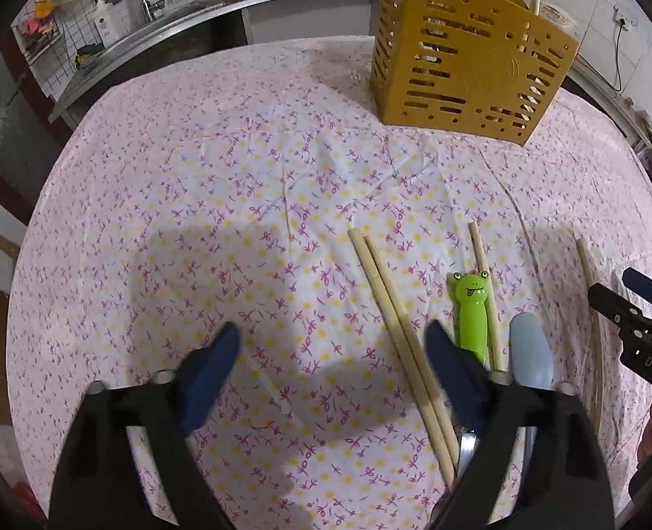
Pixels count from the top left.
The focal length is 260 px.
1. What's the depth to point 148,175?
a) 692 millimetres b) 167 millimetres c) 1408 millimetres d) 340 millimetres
b
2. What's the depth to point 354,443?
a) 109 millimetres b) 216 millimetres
a
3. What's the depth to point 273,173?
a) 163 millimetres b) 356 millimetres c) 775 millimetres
a
